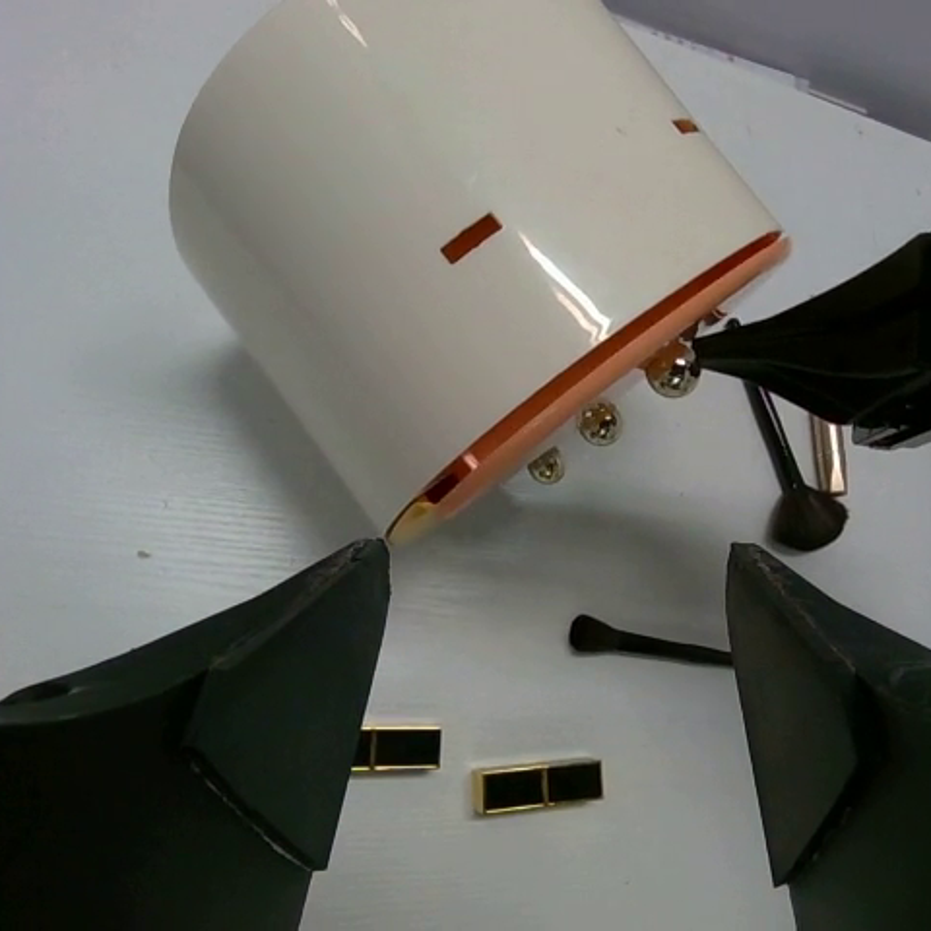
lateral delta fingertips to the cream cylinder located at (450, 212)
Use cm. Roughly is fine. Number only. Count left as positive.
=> +4
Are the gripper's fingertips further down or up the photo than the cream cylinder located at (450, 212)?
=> down
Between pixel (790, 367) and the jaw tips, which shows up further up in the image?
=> pixel (790, 367)
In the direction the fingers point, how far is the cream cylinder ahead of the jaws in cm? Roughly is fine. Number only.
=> 16
